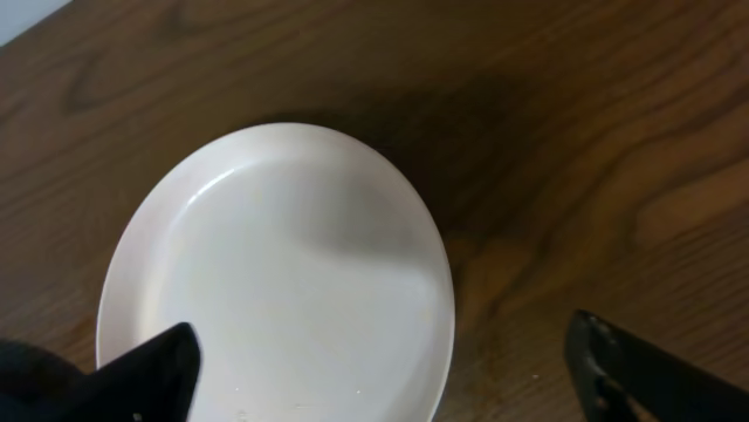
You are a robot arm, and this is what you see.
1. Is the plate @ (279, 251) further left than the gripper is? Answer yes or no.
Yes
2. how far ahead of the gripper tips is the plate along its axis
About 11cm
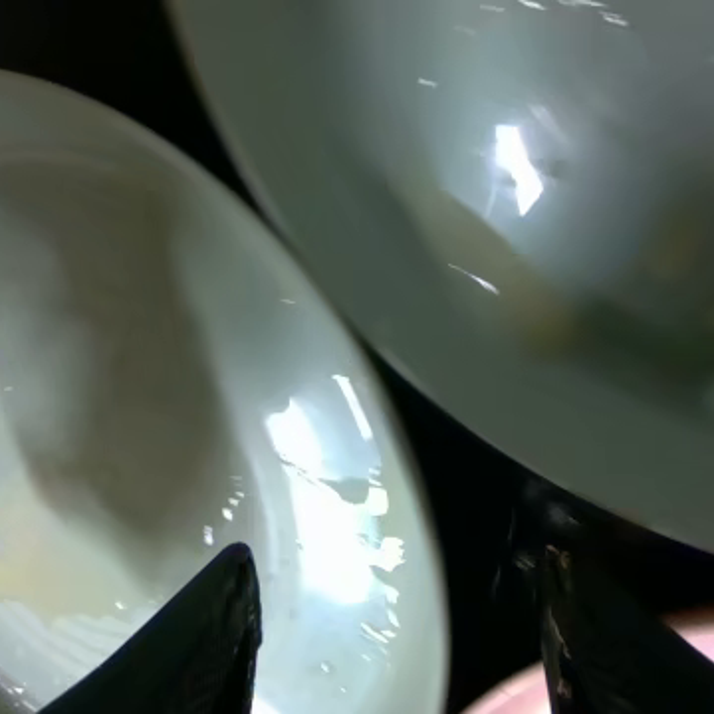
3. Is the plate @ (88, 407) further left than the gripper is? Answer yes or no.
Yes
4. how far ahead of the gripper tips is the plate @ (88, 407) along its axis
About 5cm
